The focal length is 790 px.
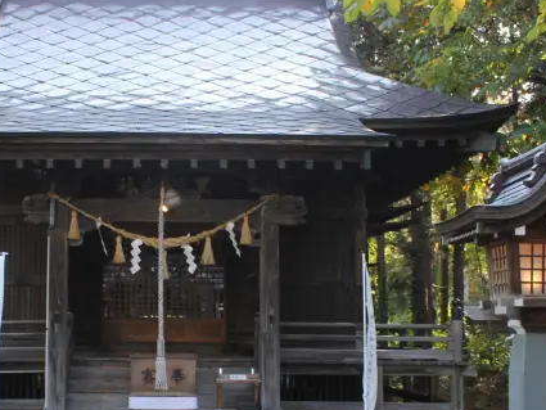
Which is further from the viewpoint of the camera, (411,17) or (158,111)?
(411,17)

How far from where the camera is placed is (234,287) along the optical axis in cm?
1224

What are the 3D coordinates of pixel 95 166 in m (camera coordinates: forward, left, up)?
(9.95, 2.26, 0.49)

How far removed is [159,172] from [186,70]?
2751 millimetres

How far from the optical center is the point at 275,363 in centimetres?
1005

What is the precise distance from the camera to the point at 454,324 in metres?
11.3

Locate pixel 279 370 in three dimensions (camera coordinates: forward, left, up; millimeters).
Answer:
(10287, -76, -2152)

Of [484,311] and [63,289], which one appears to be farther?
[63,289]

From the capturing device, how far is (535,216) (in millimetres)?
5627

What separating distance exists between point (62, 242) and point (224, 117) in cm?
261

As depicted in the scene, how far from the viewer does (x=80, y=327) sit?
11983mm

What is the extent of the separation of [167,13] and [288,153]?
6340mm

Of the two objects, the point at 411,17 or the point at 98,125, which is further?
the point at 411,17

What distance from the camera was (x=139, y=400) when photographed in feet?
32.1

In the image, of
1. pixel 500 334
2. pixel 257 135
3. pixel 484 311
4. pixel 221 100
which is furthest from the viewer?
pixel 500 334

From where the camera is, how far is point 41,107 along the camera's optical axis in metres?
10.6

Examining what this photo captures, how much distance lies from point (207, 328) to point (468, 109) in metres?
4.81

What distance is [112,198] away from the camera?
33.8ft

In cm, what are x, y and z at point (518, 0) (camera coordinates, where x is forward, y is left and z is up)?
(1269, -364, 306)

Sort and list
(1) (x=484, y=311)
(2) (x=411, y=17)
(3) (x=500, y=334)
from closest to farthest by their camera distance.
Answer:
(1) (x=484, y=311)
(2) (x=411, y=17)
(3) (x=500, y=334)

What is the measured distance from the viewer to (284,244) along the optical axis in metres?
11.9

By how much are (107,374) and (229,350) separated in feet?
7.25

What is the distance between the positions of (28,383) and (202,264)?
3.28m
